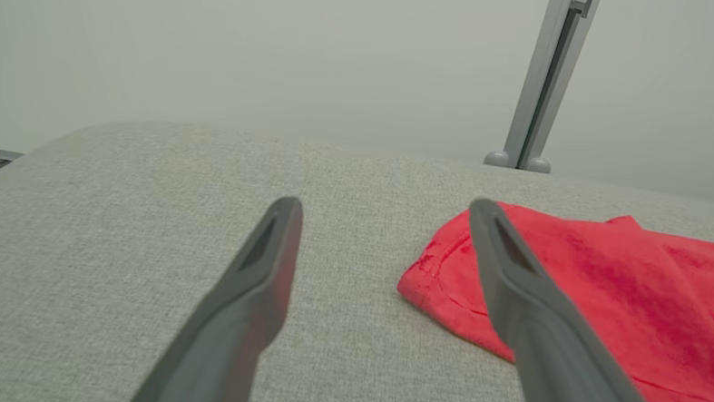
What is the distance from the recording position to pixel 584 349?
0.211 feet

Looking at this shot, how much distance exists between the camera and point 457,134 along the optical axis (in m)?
0.754

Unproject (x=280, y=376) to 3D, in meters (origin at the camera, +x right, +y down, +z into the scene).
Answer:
(-0.036, 0.084, 0.223)

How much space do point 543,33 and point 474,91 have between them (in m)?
0.135

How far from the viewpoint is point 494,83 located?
0.695 m

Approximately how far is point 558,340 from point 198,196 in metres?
0.319

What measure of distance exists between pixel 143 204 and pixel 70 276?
0.254 feet

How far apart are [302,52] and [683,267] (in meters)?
0.624

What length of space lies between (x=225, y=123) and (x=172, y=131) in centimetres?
38.4

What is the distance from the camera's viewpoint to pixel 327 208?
34.5 cm

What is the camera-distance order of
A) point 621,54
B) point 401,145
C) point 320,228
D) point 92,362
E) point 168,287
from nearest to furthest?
1. point 92,362
2. point 168,287
3. point 320,228
4. point 621,54
5. point 401,145

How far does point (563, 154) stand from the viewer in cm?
74.5

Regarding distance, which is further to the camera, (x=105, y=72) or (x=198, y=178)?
(x=105, y=72)

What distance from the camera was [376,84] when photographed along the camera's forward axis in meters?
0.733

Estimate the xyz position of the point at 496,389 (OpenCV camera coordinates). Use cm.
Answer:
(7.0, 9.4, 22.2)

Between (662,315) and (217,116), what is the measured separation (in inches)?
29.66

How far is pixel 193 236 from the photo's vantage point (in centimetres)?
30.6

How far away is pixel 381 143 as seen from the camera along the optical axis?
787 mm

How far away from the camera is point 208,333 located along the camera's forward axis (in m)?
0.074

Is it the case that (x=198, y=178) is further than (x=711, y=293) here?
Yes

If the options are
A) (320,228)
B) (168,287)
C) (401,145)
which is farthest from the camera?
(401,145)

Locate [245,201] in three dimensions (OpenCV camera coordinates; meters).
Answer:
(-0.082, 0.000, 0.344)

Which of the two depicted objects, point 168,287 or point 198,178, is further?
point 198,178
